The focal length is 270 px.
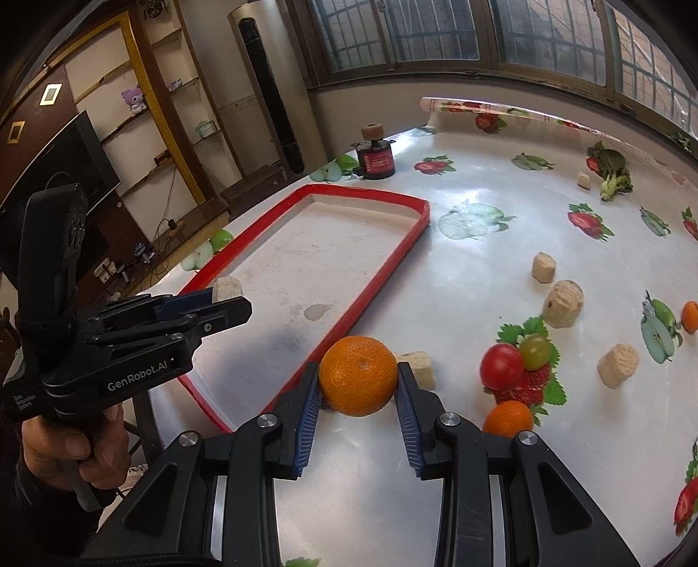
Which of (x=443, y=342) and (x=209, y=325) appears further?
(x=443, y=342)

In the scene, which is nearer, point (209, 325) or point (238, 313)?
point (209, 325)

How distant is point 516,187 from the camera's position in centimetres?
32.2

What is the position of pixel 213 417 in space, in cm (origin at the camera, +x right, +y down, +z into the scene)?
(-10.7, 8.8, 16.7)

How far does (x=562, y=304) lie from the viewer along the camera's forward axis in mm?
167

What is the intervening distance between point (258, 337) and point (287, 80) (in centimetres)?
194.4

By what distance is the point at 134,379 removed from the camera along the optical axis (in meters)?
0.087

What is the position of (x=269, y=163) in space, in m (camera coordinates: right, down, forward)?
(-0.724, -1.154, 1.968)

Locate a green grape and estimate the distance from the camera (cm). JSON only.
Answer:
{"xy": [535, 351], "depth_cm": 15.7}

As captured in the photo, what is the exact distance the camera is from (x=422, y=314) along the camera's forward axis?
0.224 meters

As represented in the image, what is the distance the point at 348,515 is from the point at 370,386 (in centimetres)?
11.1

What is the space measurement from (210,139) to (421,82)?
4.954 ft

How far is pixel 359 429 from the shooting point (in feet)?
0.568

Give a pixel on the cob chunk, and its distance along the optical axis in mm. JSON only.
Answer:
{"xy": [227, 288], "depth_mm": 179}

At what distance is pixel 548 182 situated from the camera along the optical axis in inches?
12.59

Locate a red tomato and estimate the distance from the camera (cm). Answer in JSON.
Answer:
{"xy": [502, 367], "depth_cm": 15.4}

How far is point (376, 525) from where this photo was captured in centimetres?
12.6

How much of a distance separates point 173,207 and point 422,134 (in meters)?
1.959

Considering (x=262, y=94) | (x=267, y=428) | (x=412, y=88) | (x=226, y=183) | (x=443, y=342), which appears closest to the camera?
(x=267, y=428)

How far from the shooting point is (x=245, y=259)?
335 millimetres
